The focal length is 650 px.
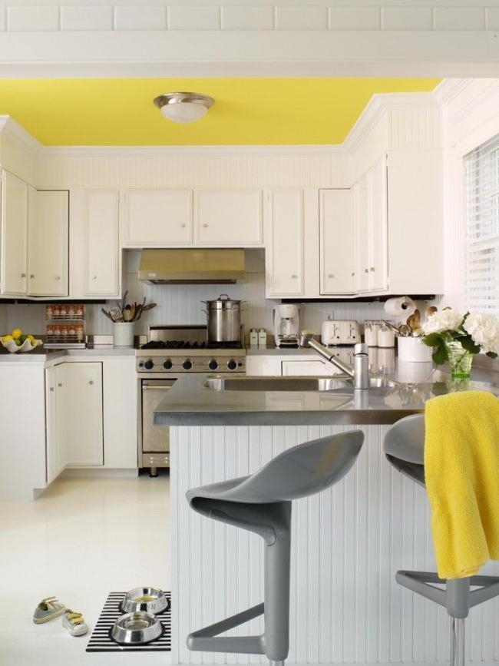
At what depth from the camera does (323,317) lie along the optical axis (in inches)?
215

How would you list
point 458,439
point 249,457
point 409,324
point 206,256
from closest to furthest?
point 458,439
point 249,457
point 409,324
point 206,256

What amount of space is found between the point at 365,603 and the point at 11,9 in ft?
7.64

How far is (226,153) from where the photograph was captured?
508cm

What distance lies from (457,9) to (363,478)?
1618 mm

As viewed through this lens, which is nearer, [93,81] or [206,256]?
[93,81]

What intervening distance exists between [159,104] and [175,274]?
4.59ft

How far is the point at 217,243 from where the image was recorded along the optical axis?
16.7 feet

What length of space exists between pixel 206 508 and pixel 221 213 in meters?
3.73

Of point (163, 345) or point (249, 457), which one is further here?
point (163, 345)

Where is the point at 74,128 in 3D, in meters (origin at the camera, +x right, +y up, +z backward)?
(-1.22, 1.42, -4.50)

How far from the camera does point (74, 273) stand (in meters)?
5.09

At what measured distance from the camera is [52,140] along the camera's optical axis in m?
4.82

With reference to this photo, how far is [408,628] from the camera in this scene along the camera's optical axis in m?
2.19

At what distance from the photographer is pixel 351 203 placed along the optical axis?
5.08 metres

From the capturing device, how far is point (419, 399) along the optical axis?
6.91 feet

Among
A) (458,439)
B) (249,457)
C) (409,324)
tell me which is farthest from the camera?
(409,324)

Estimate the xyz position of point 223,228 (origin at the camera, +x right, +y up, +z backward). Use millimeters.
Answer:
(-209, 823, -5094)

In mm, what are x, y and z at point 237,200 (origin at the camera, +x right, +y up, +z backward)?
(-94, 1041, -5094)

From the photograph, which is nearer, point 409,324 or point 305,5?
point 305,5

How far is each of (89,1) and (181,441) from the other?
1.50m

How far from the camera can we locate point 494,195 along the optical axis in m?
3.40

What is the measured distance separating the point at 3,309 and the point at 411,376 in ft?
12.4
